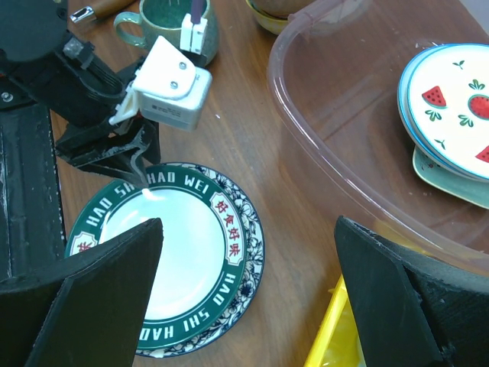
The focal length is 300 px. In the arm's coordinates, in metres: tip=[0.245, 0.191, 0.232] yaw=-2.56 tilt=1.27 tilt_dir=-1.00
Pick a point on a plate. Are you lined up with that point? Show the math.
Plate: pixel (447, 89)
Where the gripper would land if lowered straight down: (245, 271)
Error right in the image ~ 0.266 m
Error up in the image ~ 0.230 m
Image right, in the arm's axes = (cos(yaw), sin(yaw)) = (cos(-2.56), sin(-2.56)) = (-0.836, -0.549)
Image up, in the arm's axes = (-sin(yaw), cos(yaw)) = (0.549, -0.836)
Move = error right * image right + error up * image up = 0.266 * (-0.836, -0.549) + 0.230 * (0.549, -0.836) = (-0.096, -0.338) m
Goal = tip + move = (0.245, 0.191) + (-0.096, -0.338) = (0.149, -0.147) m
Length of the move = sqrt((-0.096)**2 + (-0.338)**2) = 0.351 m
Lined up (within 0.02 m)? 0.351 >= 0.02, so no
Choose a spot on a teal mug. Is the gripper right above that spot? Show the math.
Teal mug: pixel (160, 17)
Where the gripper would land if lowered straight down: (245, 271)
Error right in the image ~ -0.127 m
Error up in the image ~ 0.365 m
Image right, in the arm's axes = (cos(yaw), sin(yaw)) = (cos(-2.56), sin(-2.56)) = (-0.836, -0.549)
Image up, in the arm's axes = (-sin(yaw), cos(yaw)) = (0.549, -0.836)
Move = error right * image right + error up * image up = -0.127 * (-0.836, -0.549) + 0.365 * (0.549, -0.836) = (0.307, -0.235) m
Goal = tip + move = (0.245, 0.191) + (0.307, -0.235) = (0.552, -0.044) m
Length of the move = sqrt(0.307**2 + (-0.235)**2) = 0.387 m
Lined up (within 0.02 m)? 0.387 >= 0.02, so no
